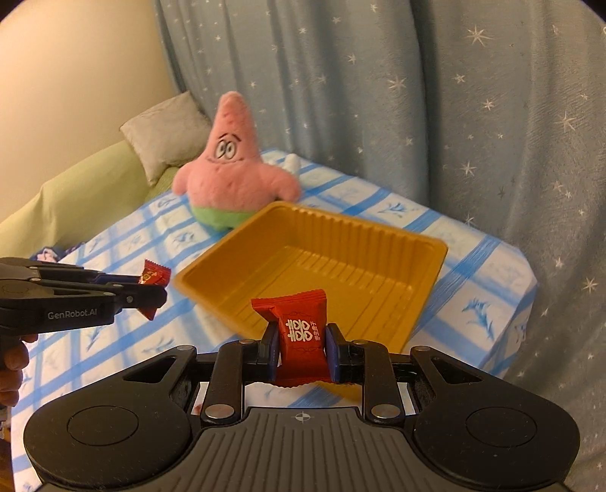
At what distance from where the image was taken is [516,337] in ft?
1.122

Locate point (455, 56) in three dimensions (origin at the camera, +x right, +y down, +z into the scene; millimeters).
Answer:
(257, -345, 329)

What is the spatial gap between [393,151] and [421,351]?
47.3 cm

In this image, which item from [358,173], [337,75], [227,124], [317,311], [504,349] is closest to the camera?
[317,311]

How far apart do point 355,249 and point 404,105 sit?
0.875ft

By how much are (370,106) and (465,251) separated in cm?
30.7

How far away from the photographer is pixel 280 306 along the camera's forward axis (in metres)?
0.141

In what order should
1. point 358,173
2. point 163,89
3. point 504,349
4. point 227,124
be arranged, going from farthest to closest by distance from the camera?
1. point 163,89
2. point 358,173
3. point 227,124
4. point 504,349

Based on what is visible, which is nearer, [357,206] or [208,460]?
[208,460]

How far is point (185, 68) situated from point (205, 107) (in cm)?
28.8

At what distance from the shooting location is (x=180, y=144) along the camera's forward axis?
47.79 inches

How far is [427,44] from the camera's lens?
342 mm

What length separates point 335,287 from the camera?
373mm

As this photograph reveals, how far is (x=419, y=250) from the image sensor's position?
320mm

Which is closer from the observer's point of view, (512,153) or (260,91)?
(512,153)

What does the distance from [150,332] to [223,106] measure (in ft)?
1.219

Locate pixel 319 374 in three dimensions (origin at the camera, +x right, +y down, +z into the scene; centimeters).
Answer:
(0.7, 5.1, 12.0)

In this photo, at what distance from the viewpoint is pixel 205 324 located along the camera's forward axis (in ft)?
1.175

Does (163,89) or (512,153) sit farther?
(163,89)

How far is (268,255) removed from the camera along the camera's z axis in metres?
0.435

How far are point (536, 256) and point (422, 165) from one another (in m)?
0.271

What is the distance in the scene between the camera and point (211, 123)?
1.321 meters

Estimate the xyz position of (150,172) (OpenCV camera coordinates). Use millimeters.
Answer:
(-733, -433, 1182)
